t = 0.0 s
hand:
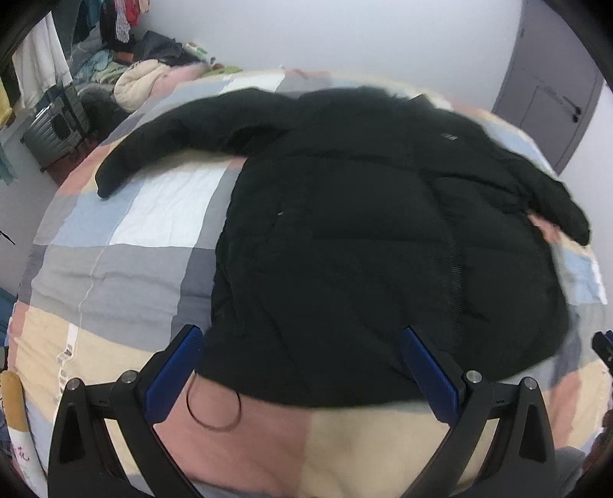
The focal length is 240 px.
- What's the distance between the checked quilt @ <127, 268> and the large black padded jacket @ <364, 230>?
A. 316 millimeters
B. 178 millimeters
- A. 316 millimeters
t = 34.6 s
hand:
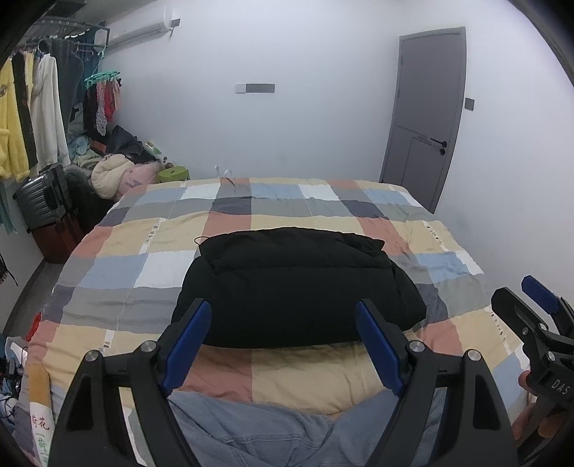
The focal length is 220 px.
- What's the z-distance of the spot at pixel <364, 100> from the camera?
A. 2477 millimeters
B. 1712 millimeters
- B. 1712 millimeters
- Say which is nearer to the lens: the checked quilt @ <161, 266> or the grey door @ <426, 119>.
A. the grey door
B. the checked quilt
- B. the checked quilt
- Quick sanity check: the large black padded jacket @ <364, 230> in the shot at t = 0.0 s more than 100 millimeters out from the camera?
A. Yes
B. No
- A. Yes
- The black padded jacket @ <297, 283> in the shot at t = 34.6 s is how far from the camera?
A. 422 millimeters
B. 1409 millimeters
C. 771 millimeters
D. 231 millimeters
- A. 422 millimeters
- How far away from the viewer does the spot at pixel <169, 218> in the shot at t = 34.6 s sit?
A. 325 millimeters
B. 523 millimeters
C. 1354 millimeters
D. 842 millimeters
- D. 842 millimeters
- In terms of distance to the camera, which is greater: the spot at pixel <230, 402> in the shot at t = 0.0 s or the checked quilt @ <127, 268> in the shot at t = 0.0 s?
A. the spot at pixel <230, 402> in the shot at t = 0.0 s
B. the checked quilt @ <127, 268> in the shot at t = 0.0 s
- B. the checked quilt @ <127, 268> in the shot at t = 0.0 s
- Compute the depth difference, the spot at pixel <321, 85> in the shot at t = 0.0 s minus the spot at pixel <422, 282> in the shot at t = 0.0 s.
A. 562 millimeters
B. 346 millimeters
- B. 346 millimeters
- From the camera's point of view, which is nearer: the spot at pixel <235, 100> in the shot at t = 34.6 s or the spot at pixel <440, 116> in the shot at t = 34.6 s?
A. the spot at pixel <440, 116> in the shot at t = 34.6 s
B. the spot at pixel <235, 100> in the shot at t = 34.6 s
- A. the spot at pixel <440, 116> in the shot at t = 34.6 s
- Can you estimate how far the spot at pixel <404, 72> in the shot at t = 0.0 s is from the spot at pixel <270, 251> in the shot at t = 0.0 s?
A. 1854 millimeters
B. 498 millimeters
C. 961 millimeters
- A. 1854 millimeters
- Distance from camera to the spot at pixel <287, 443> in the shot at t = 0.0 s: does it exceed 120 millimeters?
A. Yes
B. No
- A. Yes
